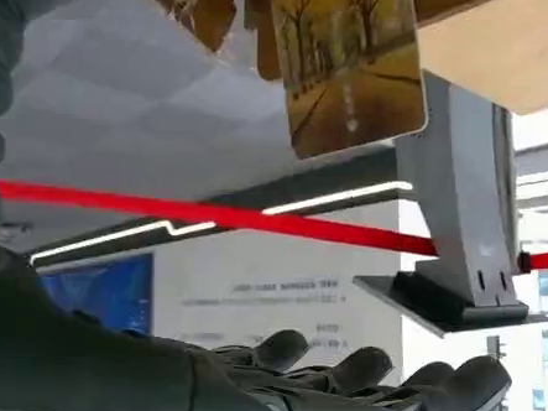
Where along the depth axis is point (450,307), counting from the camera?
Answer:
about 116.3 centimetres
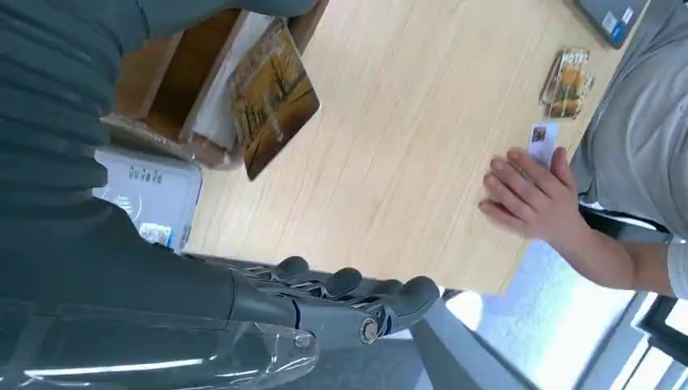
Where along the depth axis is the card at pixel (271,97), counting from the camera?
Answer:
about 18.4 centimetres
